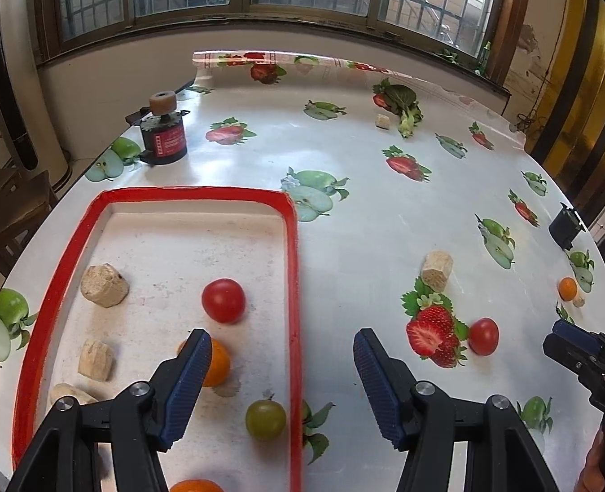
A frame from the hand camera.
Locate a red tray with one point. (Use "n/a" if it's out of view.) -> 294,282
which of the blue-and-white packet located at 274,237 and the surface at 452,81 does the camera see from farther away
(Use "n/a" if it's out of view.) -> n/a
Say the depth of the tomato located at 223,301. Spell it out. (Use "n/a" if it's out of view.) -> eighteen centimetres
